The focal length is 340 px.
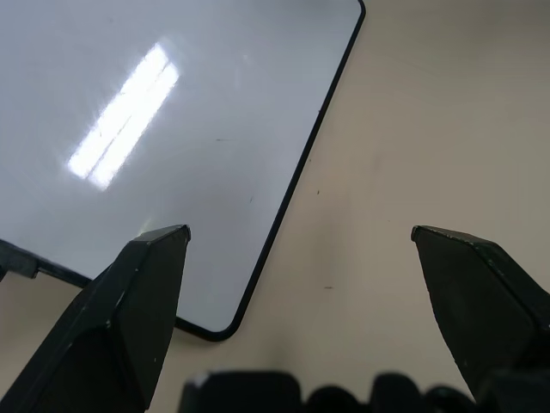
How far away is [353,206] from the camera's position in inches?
7.35

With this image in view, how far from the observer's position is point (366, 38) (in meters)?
0.256

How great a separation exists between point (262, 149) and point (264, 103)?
0.101 ft

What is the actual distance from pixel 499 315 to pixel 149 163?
0.482ft

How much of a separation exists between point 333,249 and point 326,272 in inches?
0.54

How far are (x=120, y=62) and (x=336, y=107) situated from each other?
0.133 metres

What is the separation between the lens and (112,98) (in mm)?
159

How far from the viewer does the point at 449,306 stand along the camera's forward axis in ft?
0.269

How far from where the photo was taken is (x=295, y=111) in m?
0.214

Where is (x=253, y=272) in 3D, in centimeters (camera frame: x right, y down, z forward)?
(-1.1, 3.2, 17.2)

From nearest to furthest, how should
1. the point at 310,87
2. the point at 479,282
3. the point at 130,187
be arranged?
the point at 479,282
the point at 130,187
the point at 310,87

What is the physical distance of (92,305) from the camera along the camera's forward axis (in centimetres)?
6.0

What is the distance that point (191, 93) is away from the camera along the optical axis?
0.182m

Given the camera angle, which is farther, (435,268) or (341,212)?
(341,212)

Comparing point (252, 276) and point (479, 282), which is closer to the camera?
point (479, 282)

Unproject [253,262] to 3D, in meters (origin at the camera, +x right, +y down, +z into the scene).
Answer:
(-0.011, 0.028, 0.174)

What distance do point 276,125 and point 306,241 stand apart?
0.074 meters

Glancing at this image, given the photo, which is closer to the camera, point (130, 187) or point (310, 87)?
point (130, 187)

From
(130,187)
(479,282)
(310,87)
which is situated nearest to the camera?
(479,282)

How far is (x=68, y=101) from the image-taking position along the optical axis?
14.8 cm

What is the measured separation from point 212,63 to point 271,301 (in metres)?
0.137

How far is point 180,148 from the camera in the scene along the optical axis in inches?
6.71

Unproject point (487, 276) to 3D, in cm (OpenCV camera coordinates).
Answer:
(4.4, 1.4, 7.0)
